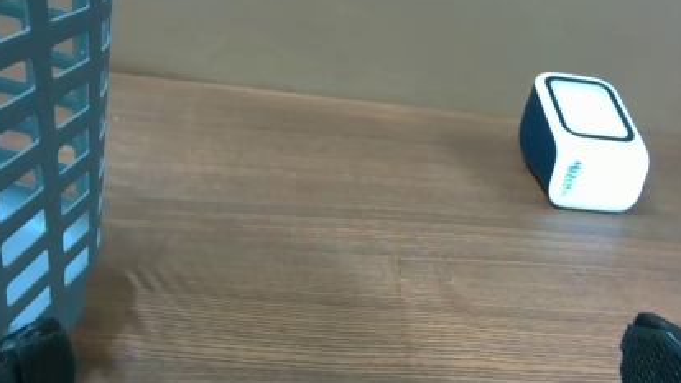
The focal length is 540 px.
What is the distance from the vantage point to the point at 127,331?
304 mm

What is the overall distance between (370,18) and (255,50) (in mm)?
131

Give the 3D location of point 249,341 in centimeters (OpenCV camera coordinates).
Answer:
(-5.2, 8.5, 31.1)

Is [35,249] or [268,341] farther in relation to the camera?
[268,341]

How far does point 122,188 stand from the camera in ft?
1.347

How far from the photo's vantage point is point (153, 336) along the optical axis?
11.96 inches

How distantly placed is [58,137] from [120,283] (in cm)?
14.0

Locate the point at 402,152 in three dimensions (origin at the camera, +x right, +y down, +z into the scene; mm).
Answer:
(61, -39, 524)

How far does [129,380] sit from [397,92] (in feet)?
1.428

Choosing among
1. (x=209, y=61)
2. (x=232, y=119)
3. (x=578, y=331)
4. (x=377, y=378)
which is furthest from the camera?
(x=209, y=61)

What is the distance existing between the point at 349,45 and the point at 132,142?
9.95 inches

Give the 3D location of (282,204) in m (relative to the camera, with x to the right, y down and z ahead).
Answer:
(-0.046, 0.010, 0.423)

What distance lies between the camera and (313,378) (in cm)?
29.6

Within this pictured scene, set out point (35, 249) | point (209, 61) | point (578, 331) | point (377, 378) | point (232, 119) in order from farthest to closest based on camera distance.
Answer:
point (209, 61) → point (232, 119) → point (578, 331) → point (377, 378) → point (35, 249)

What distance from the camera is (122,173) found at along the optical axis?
0.427 metres

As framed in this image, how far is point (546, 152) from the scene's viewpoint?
47.4cm

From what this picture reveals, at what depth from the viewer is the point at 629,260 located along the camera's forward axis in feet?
1.395

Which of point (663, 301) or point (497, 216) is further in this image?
point (497, 216)

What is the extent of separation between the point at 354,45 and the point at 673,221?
0.361m

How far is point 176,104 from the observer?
541 millimetres

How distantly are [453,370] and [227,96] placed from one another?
38.0cm

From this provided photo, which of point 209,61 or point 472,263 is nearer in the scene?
point 472,263

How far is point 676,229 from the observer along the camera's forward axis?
0.475m
